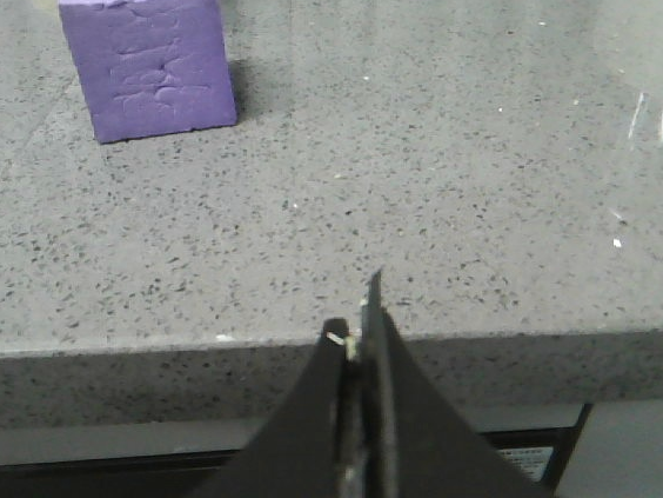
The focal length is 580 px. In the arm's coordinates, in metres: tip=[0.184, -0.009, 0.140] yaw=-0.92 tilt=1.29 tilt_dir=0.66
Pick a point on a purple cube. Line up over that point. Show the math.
Purple cube: pixel (142, 21)
Spot straight below the gripper: (369, 460)
Error right in the image ≈ -0.081 m
Error up in the image ≈ 0.147 m
Image right, in the arm's axes = (cos(yaw), sin(yaw)) = (cos(-0.92), sin(-0.92)) = (0.606, -0.796)
Image up, in the arm's axes = (-sin(yaw), cos(yaw)) = (0.796, 0.606)
Move = error right × image right + error up × image up = -0.081 × (0.606, -0.796) + 0.147 × (0.796, 0.606) = (0.068, 0.154) m
Target = tip + move = (0.184, -0.009) + (0.068, 0.154) = (0.252, 0.145) m
Distance to move = √(0.068² + 0.154²) = 0.168 m
Lined up before the move (within 0.02 m)? 0.168 ≥ 0.02, so no
